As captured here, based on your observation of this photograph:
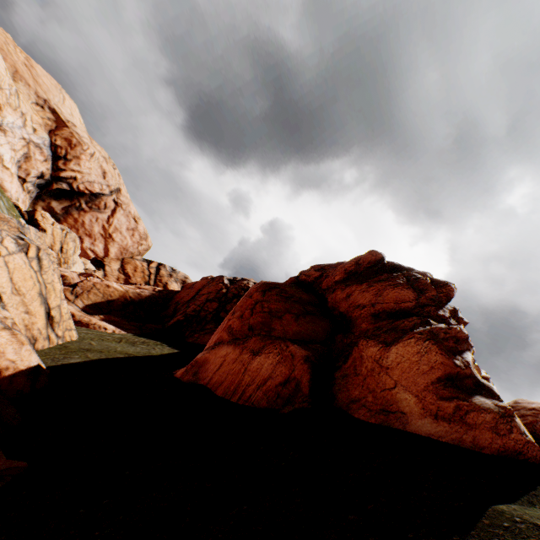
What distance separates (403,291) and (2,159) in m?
50.9

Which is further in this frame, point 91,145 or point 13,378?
point 91,145

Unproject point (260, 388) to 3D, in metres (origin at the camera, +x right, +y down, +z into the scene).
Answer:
(-0.36, 4.39, 10.00)

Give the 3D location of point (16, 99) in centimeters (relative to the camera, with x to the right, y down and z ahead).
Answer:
(-3486, -2349, 3712)

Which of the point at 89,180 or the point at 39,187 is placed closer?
the point at 39,187

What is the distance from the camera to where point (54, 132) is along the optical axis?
146 ft

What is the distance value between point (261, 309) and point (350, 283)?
4.23 meters

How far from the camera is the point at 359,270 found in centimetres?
1228

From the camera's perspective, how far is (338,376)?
30.9 ft

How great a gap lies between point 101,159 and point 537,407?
63.7 meters

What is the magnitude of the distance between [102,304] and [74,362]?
15409 mm

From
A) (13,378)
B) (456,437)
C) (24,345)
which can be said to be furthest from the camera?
(24,345)

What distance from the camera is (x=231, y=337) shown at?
12.9 m

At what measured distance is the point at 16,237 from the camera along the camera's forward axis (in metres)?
14.9

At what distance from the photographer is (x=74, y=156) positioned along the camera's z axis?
4544 cm

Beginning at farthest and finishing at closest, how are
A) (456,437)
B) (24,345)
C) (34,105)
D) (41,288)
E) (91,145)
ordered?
(91,145) → (34,105) → (41,288) → (24,345) → (456,437)

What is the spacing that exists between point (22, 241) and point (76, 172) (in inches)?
1557

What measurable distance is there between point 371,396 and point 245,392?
4602 mm

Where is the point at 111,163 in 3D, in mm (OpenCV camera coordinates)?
(-33160, -22372, 56594)

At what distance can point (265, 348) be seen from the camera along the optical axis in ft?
35.2

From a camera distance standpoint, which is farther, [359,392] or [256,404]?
[256,404]

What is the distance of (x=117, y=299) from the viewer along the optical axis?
29562 millimetres

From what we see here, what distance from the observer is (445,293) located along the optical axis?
10.4 metres
